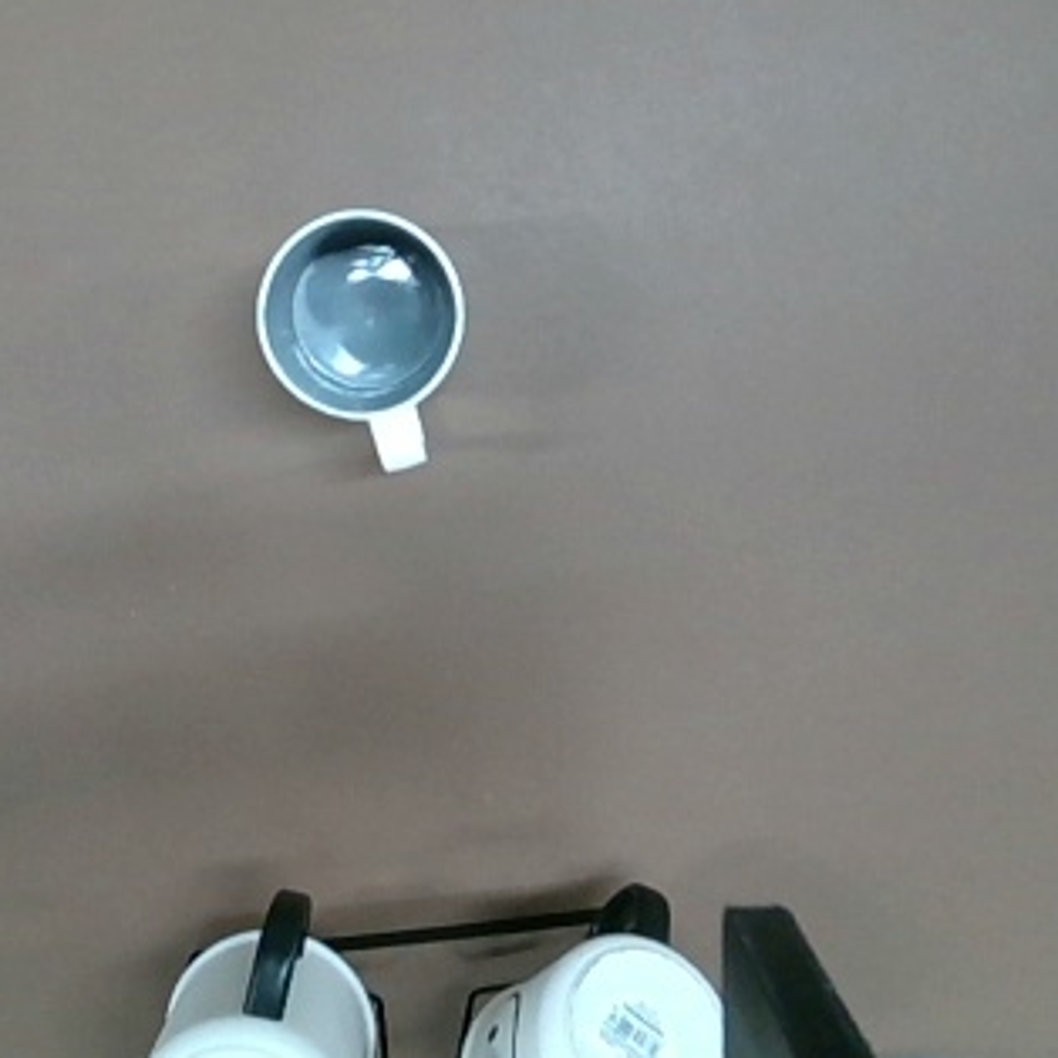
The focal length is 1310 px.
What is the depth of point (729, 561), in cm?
62.2
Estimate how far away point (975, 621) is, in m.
0.624
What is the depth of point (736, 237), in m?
0.604
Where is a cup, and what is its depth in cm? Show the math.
Location: (362, 294)
Edges: (256, 302), (453, 362)
Size in the image = sqrt((453 - 256)**2 + (362 - 302)**2) = 206 px
Real size ~ 8.6 cm
Distance = focal length * real size / size in the image = 1310 * 8.6 / 206 = 54.7 cm
